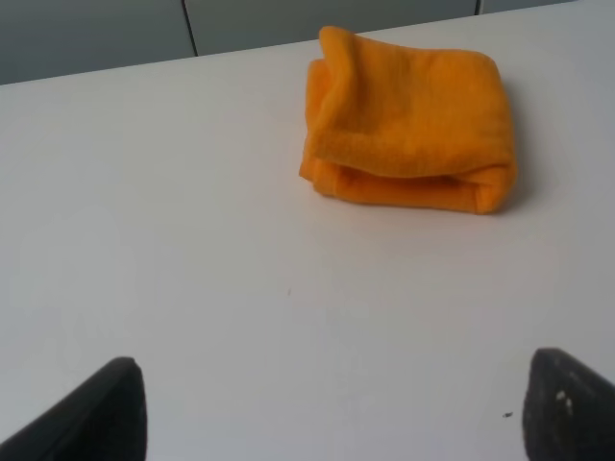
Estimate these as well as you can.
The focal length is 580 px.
The spot at (58,153) appears at a camera distance of 23.3 inches.
Relative to the camera, the spot at (381,112) sits at a depth of 19.3 inches.
The spot at (19,124) appears at a camera distance of 24.6 inches.
In this image, the depth of the spot at (75,355) is roughly 17.3 inches.
For the spot at (155,151) versus the spot at (280,366), the deeper object is the spot at (155,151).
The spot at (365,230) is at a depth of 19.8 inches.
